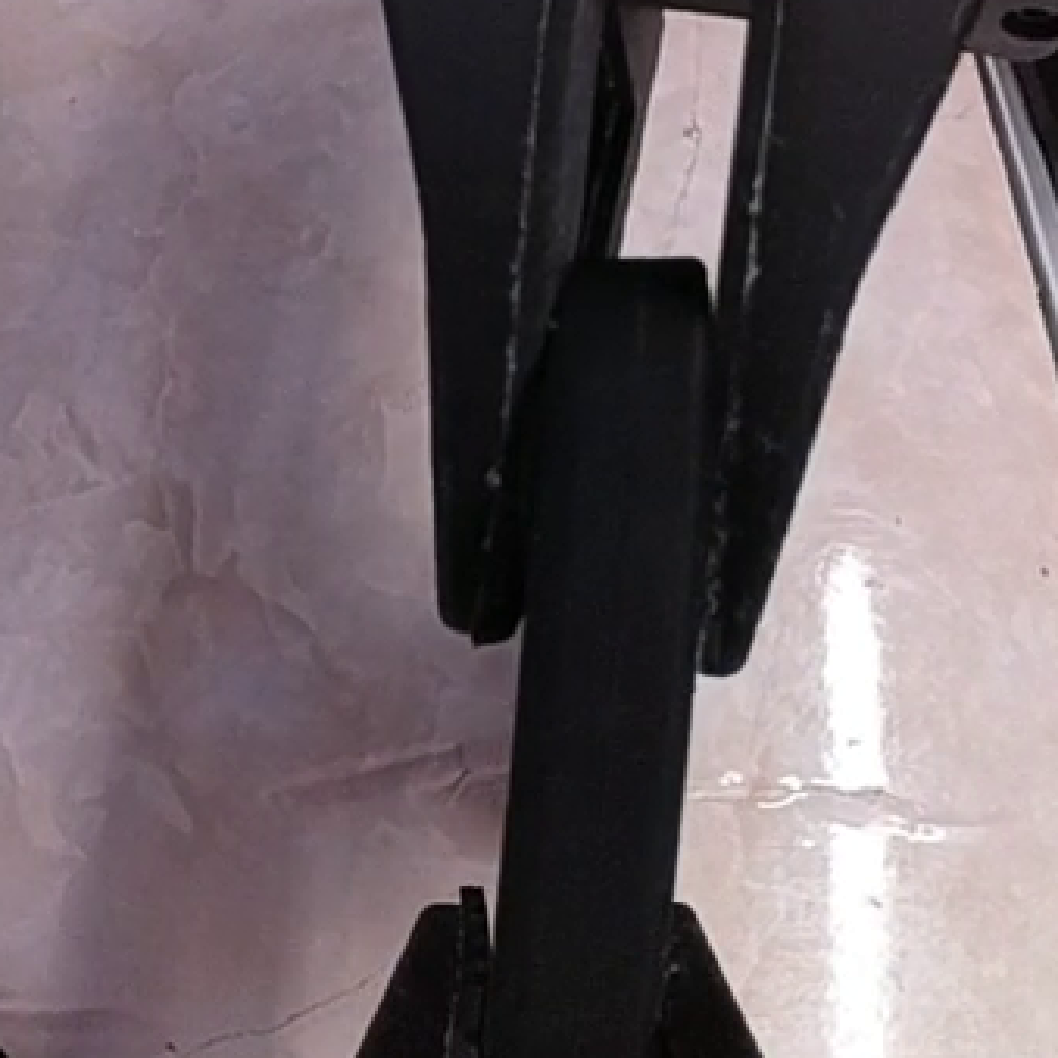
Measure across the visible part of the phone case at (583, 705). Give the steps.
Actual span: about 1.2 cm
Opposite edges: (518, 700), (692, 715)
Span in pixels = sqrt((692 - 518)^2 + (715 - 700)^2) = 175 px
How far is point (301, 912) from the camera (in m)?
0.196
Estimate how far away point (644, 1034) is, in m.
0.066
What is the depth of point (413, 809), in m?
0.208
